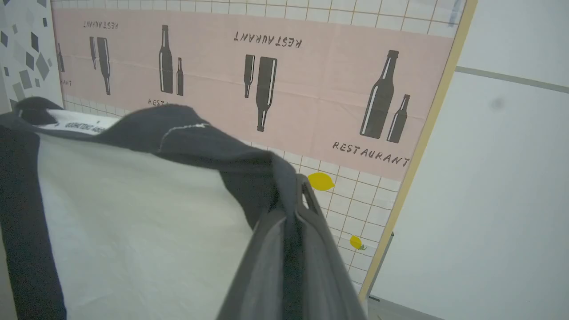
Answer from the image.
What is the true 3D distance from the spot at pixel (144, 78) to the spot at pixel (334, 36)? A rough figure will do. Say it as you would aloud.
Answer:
Fifty-nine centimetres
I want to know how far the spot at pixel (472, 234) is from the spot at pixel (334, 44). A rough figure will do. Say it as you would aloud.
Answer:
Seventy centimetres
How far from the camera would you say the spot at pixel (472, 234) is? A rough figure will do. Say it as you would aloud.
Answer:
Sixty-six centimetres
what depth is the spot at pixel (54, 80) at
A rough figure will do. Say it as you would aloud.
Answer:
Eighty-four centimetres
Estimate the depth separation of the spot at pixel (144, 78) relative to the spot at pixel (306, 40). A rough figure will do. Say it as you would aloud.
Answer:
Eighteen centimetres
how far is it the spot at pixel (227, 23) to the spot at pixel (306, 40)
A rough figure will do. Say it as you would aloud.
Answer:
Twenty-one centimetres
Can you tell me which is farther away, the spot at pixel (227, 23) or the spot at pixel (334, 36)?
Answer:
The spot at pixel (227, 23)
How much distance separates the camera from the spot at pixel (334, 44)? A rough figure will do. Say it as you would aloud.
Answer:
Forty-eight centimetres
